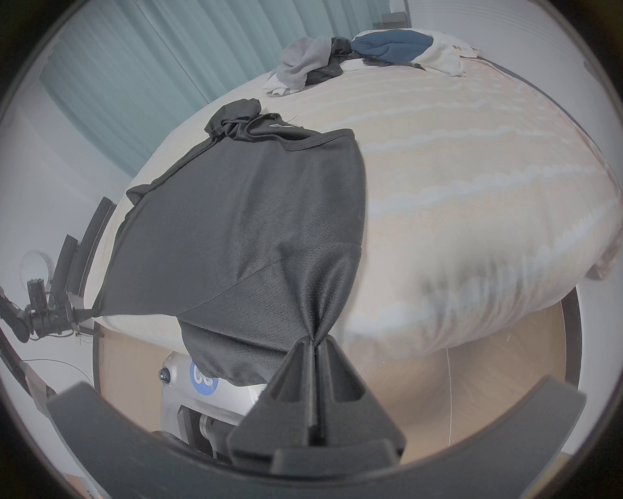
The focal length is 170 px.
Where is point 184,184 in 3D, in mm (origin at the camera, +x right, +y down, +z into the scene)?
(-229, -120, 248)

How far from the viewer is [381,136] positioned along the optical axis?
0.157 meters

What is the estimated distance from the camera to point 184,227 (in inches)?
7.52

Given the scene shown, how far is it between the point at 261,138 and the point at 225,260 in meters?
0.176

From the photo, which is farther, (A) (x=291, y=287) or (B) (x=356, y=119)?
(B) (x=356, y=119)

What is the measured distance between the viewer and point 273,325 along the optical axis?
0.100m

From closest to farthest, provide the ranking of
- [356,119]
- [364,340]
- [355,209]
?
[364,340]
[355,209]
[356,119]

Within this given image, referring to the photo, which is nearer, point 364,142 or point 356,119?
point 364,142

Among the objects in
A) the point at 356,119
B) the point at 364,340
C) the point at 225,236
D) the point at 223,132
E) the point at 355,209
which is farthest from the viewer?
the point at 223,132

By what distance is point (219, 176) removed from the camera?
0.209 metres

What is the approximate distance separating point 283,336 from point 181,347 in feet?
0.482

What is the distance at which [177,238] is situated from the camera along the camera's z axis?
18.8 cm

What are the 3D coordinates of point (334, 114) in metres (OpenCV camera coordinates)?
(0.034, -0.199, 0.205)

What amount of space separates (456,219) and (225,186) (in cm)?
24.2

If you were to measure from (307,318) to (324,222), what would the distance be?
0.216 feet

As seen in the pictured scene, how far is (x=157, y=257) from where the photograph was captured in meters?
0.189

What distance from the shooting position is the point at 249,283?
0.122 metres

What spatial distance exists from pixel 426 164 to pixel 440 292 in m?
0.114

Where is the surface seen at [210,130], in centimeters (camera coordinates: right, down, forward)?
(-20.3, -24.4, 26.5)

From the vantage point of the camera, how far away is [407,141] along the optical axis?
144 millimetres

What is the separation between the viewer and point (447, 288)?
0.086 metres

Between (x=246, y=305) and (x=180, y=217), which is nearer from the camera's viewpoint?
(x=246, y=305)

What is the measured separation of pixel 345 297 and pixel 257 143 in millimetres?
236
